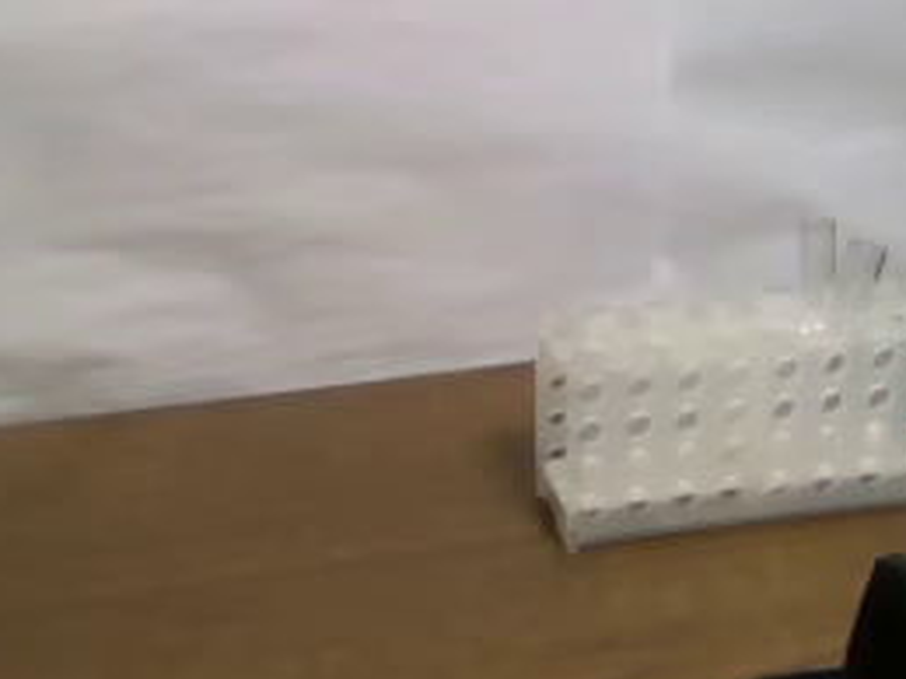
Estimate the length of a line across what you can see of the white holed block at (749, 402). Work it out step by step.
Real size ≈ 9.9 cm
Edges: (745, 306), (756, 519)
Size in the image = √((756 - 745)² + (519 - 306)²) = 213 px
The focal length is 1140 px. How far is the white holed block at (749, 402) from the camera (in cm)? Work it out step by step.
Depth = focal length × real size / size in the image = 1140 × 9.9 / 213 = 53.0 cm
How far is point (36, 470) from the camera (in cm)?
61.8
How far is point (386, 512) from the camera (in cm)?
55.7
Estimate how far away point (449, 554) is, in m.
0.52
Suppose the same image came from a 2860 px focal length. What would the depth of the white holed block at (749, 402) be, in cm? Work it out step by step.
Depth = focal length × real size / size in the image = 2860 × 9.9 / 213 = 132.9 cm
